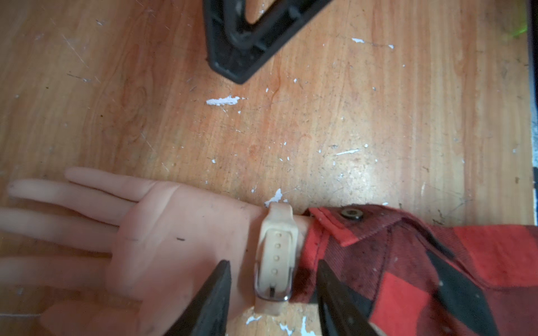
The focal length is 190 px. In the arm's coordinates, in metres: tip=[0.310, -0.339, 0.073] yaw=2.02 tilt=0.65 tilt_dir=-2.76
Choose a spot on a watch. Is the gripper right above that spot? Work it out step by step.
Watch: pixel (275, 259)
Where the gripper would land: (272, 265)
Gap right in the picture ~ 0.002 m
Gap up in the picture ~ 0.002 m
Picture right, in the arm's axes = (cos(yaw), sin(yaw)) = (cos(2.02), sin(2.02)) = (-0.434, 0.901)
Picture up, in the arm's axes = (-sin(yaw), cos(yaw)) = (-0.901, -0.434)
Move = gap right * picture right + gap up * picture up = 0.002 * (-0.434, 0.901) + 0.002 * (-0.901, -0.434) = (-0.003, 0.001) m
Goal = tip + move = (0.310, -0.339) + (-0.003, 0.001) = (0.307, -0.338) m
Distance to move = sqrt((-0.003)**2 + 0.001**2) = 0.003 m
Lined up (within 0.02 m)? 0.003 < 0.02, so yes
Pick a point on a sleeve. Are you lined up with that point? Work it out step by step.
Sleeve: pixel (408, 276)
Where the gripper would land: (272, 265)
Gap right in the picture ~ 0.076 m
Gap up in the picture ~ -0.007 m
Picture right, in the arm's axes = (cos(yaw), sin(yaw)) = (cos(2.02), sin(2.02)) = (-0.434, 0.901)
Picture up, in the arm's axes = (-sin(yaw), cos(yaw)) = (-0.901, -0.434)
Move = gap right * picture right + gap up * picture up = 0.076 * (-0.434, 0.901) + (-0.007) * (-0.901, -0.434) = (-0.027, 0.072) m
Goal = tip + move = (0.310, -0.339) + (-0.027, 0.072) = (0.283, -0.267) m
Distance to move = sqrt((-0.027)**2 + 0.072**2) = 0.077 m
Lined up (within 0.02 m)? 0.077 >= 0.02, so no
